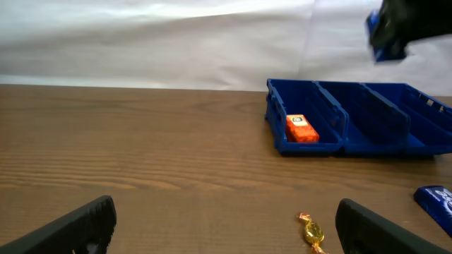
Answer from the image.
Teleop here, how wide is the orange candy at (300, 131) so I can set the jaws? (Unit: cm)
4.5cm
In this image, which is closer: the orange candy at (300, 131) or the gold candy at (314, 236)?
the gold candy
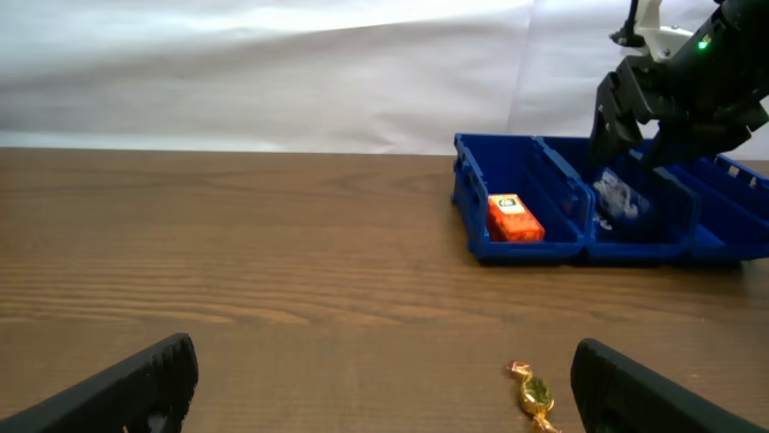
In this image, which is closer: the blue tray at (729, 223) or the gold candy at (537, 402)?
the gold candy
